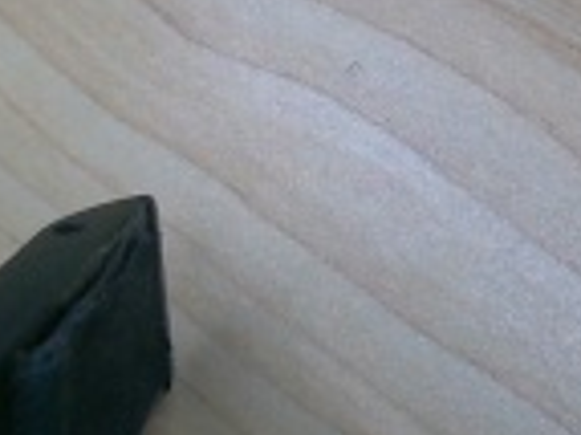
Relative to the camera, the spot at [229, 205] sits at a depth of 12 cm.
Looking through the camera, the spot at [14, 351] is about 7 cm away.
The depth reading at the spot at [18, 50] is 13 cm.
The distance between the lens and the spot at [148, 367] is 9 cm.
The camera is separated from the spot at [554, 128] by 12 cm.
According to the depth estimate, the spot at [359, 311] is 11 cm from the camera.
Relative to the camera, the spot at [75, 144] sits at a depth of 12 cm.
